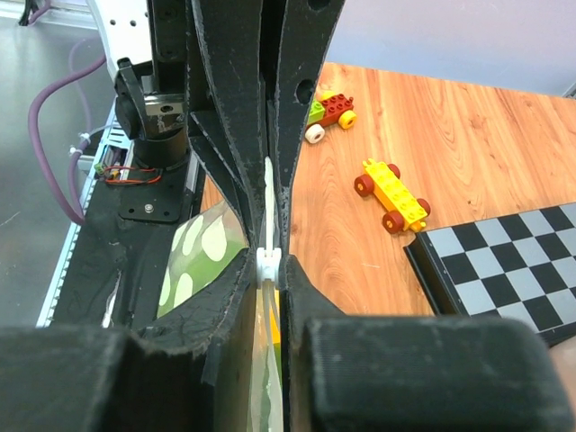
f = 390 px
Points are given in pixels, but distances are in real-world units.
Input: Give me the direct distance from the spot at pixel (x=392, y=80) to the spot at pixel (x=313, y=221). Round it.
Output: About 13 inches.
Input: Estimate the distance from the camera to the spot at pixel (x=265, y=77). Round it.
Output: About 5 inches.
Input: Is the spot at pixel (x=283, y=229) farther from the camera than the spot at pixel (x=571, y=213), or is it the other way around?
Output: The spot at pixel (x=571, y=213).
Input: At what distance from the camera does the spot at pixel (x=303, y=220) appear? Round it.
Output: About 19 inches.
Input: Give me the range from the camera to the spot at pixel (x=56, y=320). Round it.
Output: About 15 inches.
Input: The spot at pixel (x=313, y=221) vs the spot at pixel (x=392, y=80), which is nearer the lens?
Output: The spot at pixel (x=313, y=221).
Input: I need the actual distance from the spot at pixel (x=303, y=220) to the spot at pixel (x=265, y=77), not the on-screen one. Round it.
Output: About 14 inches.
